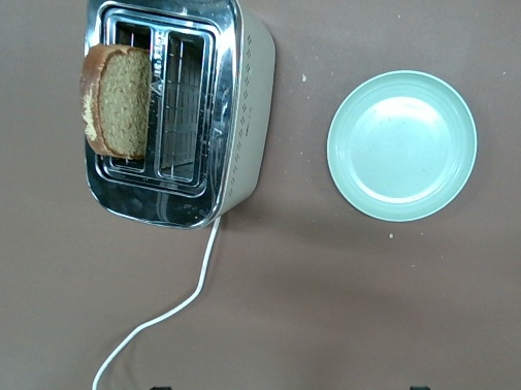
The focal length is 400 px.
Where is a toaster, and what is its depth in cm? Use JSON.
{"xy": [213, 53], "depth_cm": 37.2}
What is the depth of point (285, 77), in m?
0.54
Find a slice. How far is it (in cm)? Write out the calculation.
Pixel: (116, 74)
Edges: (112, 155), (116, 45)
Size in pixels = sqrt((116 - 112)^2 + (155 - 45)^2) = 110 px
Actual size ≈ 9.9 cm
Depth = focal length * actual size / size in pixels = 400 * 9.9 / 110 = 36.0 cm
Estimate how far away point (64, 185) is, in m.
0.62
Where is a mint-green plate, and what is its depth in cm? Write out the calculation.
Pixel: (402, 135)
Edges: (401, 71), (401, 221)
Size in pixels = 221 - 71 = 150 px
Actual size ≈ 19.8 cm
Depth = focal length * actual size / size in pixels = 400 * 19.8 / 150 = 52.8 cm
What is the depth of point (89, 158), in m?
0.41
